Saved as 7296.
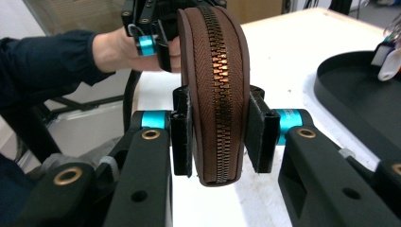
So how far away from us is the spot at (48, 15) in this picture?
1930 millimetres
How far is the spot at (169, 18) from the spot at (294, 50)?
318 millimetres
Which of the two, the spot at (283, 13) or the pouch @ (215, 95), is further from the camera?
the spot at (283, 13)
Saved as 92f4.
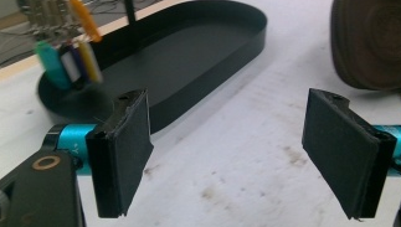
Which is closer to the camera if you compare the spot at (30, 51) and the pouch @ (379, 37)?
the pouch @ (379, 37)
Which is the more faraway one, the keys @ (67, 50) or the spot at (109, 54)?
the spot at (109, 54)
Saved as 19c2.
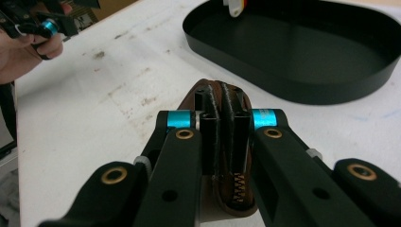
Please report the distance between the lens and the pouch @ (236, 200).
103 millimetres
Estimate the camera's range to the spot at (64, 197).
210 millimetres
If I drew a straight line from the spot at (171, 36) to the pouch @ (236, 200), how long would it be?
342 millimetres
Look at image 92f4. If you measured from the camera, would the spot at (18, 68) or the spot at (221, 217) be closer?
the spot at (221, 217)
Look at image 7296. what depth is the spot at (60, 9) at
1929 millimetres
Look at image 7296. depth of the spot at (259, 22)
590 millimetres
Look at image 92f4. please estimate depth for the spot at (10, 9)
1466 millimetres
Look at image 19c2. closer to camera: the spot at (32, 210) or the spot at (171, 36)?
the spot at (32, 210)
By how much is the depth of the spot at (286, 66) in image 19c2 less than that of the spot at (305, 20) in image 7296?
296 millimetres
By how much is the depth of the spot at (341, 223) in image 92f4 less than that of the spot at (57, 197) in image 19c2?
40 millimetres
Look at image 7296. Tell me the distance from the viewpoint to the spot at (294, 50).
434 millimetres
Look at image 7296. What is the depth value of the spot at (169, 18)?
220 millimetres
